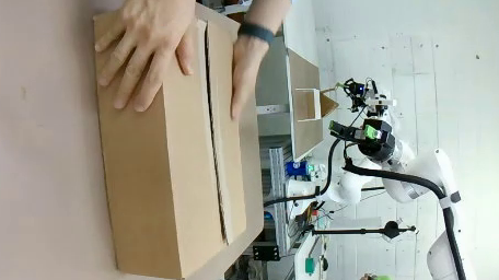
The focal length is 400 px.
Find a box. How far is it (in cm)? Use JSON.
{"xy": [174, 174], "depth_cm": 48.2}
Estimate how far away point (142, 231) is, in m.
0.50
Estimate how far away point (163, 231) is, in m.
0.49
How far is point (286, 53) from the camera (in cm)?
199.0
